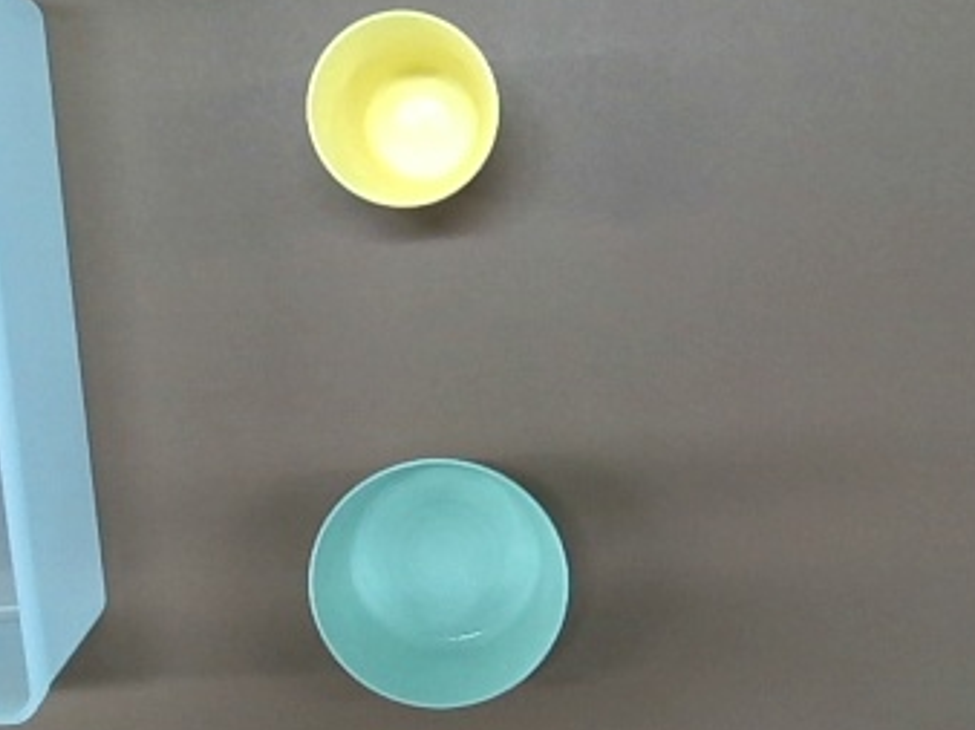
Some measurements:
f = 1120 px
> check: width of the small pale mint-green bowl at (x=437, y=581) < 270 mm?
yes
